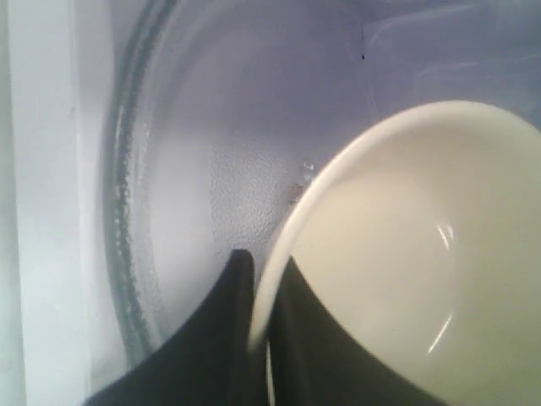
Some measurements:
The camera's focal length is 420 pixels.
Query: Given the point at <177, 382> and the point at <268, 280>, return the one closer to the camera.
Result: The point at <177, 382>
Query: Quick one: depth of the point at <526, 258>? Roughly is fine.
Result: 16 cm
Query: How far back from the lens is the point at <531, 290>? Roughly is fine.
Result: 16 cm
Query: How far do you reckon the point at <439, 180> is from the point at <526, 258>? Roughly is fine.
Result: 4 cm
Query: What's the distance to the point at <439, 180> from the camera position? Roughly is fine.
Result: 16 cm
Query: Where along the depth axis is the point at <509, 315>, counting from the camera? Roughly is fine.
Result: 16 cm
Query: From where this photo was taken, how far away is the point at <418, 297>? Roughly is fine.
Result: 17 cm
